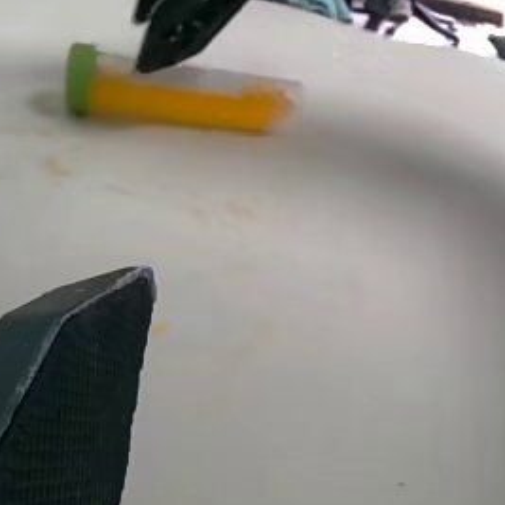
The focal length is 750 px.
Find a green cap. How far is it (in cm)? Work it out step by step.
Pixel: (82, 55)
Edges: (82, 44), (82, 116)
Apparent size = 116 − 44 = 72 px
Actual size ≈ 3.4 cm
Distance = focal length × actual size ÷ apparent size = 750 × 3.4 ÷ 72 = 35.4 cm
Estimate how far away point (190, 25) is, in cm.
35.5
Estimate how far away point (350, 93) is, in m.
0.47
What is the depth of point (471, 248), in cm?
32.3
